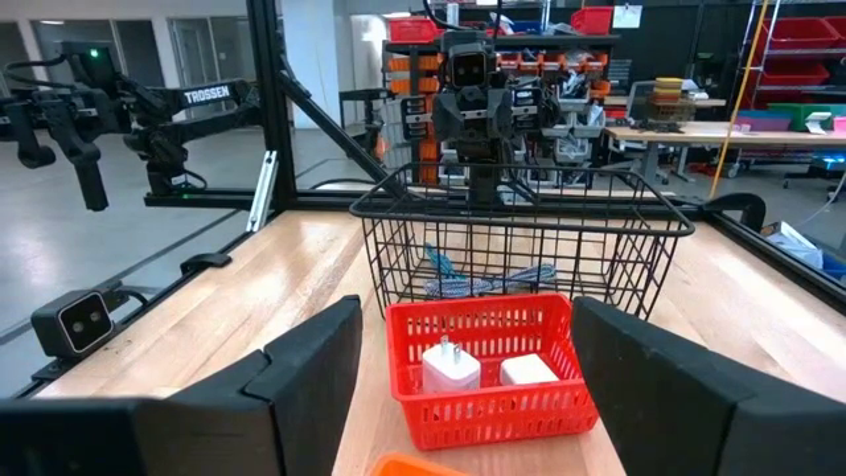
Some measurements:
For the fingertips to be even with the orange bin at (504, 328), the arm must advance 0.22 metres.
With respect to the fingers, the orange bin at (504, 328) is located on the right.
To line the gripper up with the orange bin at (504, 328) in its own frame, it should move 0.06 metres to the right and 0.14 metres down.
